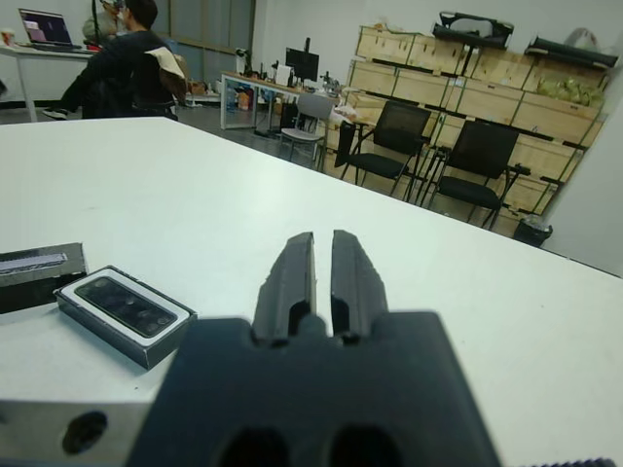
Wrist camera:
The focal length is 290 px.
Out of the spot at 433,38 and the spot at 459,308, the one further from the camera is the spot at 433,38.
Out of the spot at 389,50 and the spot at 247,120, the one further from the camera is the spot at 247,120.
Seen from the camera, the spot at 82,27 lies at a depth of 2.9 m.
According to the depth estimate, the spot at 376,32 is 2.6 m from the camera.
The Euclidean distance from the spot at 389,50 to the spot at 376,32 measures 0.2 m.
